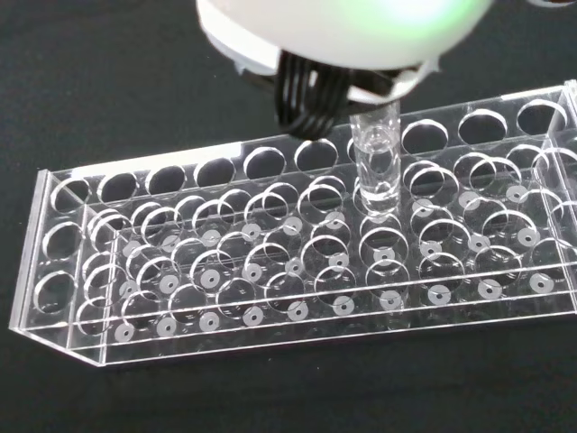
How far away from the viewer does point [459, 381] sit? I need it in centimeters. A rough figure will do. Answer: 26cm
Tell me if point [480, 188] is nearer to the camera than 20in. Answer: yes
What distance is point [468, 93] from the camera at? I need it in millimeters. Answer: 329mm
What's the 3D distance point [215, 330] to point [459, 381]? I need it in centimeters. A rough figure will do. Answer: 12cm
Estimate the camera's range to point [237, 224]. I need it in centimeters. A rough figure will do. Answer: 31cm
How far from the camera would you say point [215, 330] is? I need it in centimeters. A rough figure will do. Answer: 29cm
